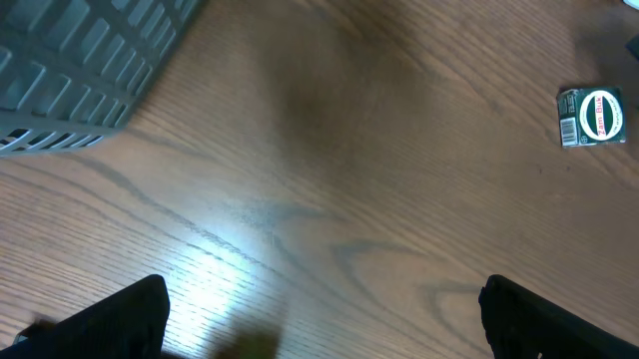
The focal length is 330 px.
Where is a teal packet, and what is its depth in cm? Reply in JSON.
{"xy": [589, 106], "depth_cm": 35.6}
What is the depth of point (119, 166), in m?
0.309
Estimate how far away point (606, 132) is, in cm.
35.9
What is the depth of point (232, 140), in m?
0.324
